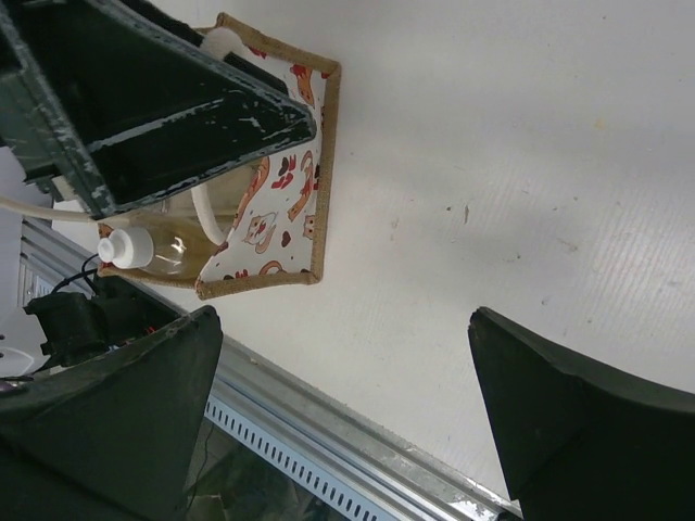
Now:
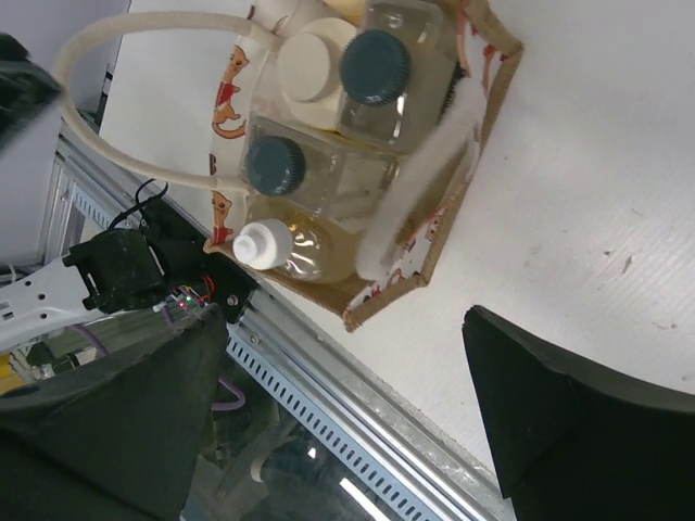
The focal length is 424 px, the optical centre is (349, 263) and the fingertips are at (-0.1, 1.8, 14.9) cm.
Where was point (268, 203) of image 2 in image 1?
[136, 219]
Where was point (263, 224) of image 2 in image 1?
[123, 230]
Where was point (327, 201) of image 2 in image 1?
[169, 201]
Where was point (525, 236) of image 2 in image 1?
[383, 213]
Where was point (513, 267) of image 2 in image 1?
[382, 244]
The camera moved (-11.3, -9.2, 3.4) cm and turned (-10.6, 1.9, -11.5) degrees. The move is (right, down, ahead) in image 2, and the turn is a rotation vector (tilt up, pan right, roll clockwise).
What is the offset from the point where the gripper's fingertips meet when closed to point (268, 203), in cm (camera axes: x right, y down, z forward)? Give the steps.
In image 1: (136, 219)
Lens distortion: small
Corrected for the turn = (136, 219) rotated by (10.6, -1.9, 11.5) degrees = (130, 89)
Parallax in x = 130 - 268 = -138 px
Pixels from centre = 130 - 349 = -219 px
Depth = (focal length * move right - pixels from centre * move ahead) / parallax = (424 * (-11.3) - (-219) * 3.4) / (-138) = (-4791.2 - (-744.6)) / (-138) = -4046.6 / (-138) = 29.3 cm
Right of the camera = (x - centre x) * depth / focal length = (268 - 349) * 29.3 / 424 = -5.6 cm
Down from the camera = (y - centre y) * depth / focal length = (203 - 263) * 29.3 / 424 = -4.1 cm
From the fingertips = (right, down, depth) - fingertips = (-5.6, -4.1, 29.3) - (-0.1, 1.8, 14.9) = (-5.5, -5.9, 14.4) cm
Between the fingers? no
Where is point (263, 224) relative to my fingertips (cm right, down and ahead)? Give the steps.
In image 1: (123, 230)
Lens distortion: small
Corrected for the turn = (123, 230) rotated by (10.6, -1.9, 11.5) degrees = (114, 99)
Parallax in x = 114 - 263 = -149 px
Pixels from centre = 114 - 349 = -235 px
Depth = (focal length * move right - pixels from centre * move ahead) / parallax = (424 * (-11.3) - (-235) * 3.4) / (-149) = (-4791.2 - (-799)) / (-149) = -3992.2 / (-149) = 26.8 cm
Right of the camera = (x - centre x) * depth / focal length = (263 - 349) * 26.8 / 424 = -5.4 cm
Down from the camera = (y - centre y) * depth / focal length = (224 - 263) * 26.8 / 424 = -2.5 cm
From the fingertips = (right, down, depth) - fingertips = (-5.4, -2.5, 26.8) - (-0.1, 1.8, 14.9) = (-5.3, -4.3, 11.9) cm
Between the fingers? no
